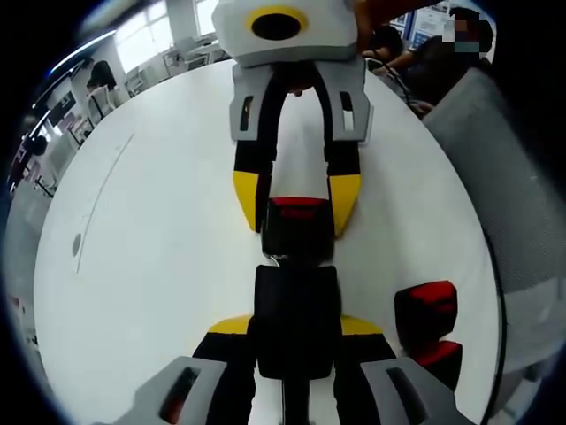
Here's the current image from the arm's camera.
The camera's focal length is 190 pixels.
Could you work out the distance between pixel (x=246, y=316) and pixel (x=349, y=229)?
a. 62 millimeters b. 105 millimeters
b
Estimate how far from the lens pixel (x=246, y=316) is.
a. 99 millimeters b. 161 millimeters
a
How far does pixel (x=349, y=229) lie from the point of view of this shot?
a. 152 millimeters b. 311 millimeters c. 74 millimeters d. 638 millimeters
a
